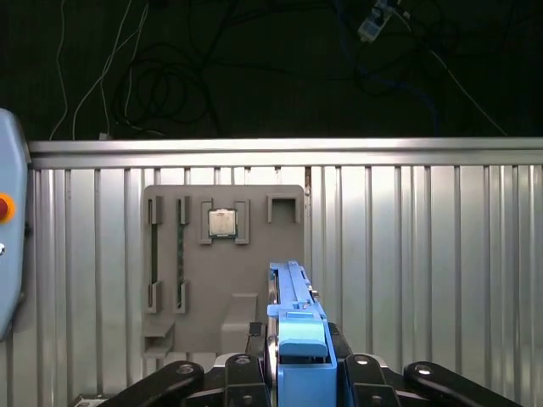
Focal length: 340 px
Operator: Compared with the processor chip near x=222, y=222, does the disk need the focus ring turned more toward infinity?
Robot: no
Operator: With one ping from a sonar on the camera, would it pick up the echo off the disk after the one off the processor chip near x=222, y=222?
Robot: no
